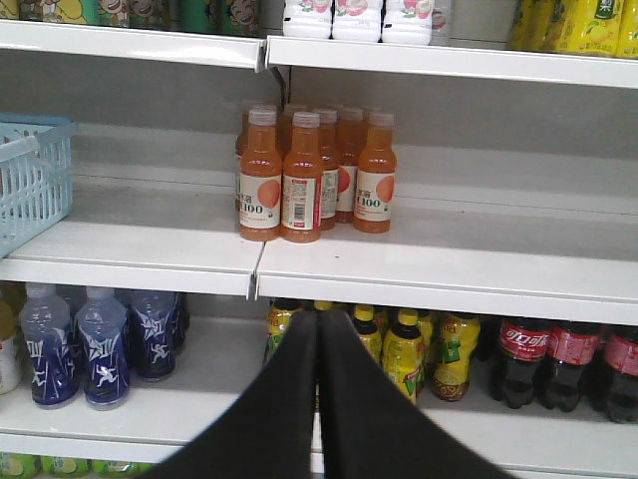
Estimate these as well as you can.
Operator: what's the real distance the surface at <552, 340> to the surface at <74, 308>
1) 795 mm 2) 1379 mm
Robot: 1
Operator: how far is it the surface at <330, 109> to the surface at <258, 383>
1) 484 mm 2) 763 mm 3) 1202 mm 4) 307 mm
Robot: 2
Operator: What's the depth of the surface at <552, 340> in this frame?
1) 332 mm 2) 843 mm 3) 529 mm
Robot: 2
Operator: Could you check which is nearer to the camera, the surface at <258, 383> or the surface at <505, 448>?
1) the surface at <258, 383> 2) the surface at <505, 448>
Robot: 1
